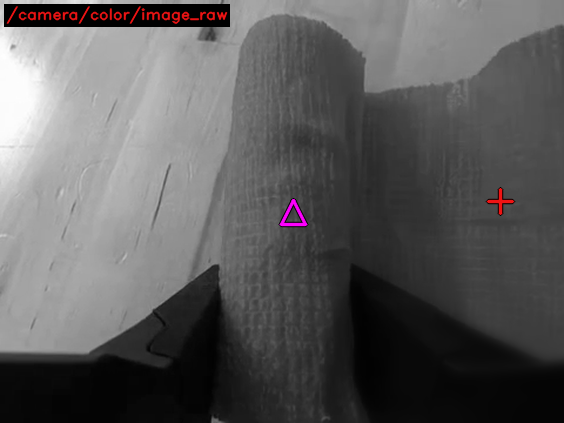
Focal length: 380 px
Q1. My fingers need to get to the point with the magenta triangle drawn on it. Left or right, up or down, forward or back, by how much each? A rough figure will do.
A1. Roughly 0 centimeters right, 3 centimeters up and 2 centimeters back.

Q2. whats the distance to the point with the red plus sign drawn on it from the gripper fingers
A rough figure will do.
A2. Approximately 7 centimeters.

